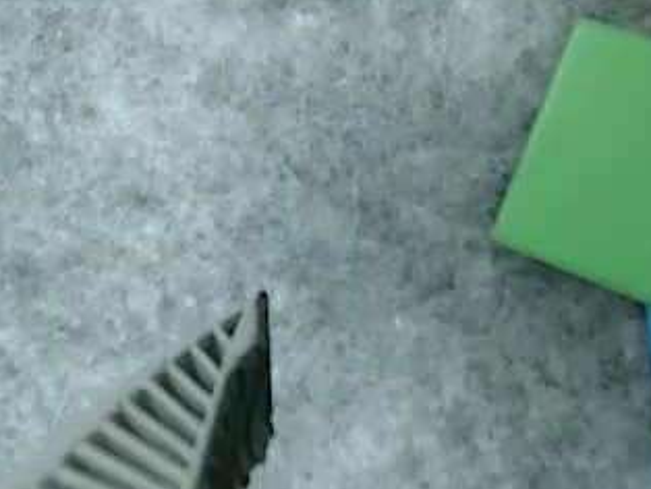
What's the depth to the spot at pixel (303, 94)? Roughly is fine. 14 cm
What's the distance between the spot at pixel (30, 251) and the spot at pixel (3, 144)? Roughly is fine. 2 cm
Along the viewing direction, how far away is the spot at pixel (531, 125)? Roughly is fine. 14 cm
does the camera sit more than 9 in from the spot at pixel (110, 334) no
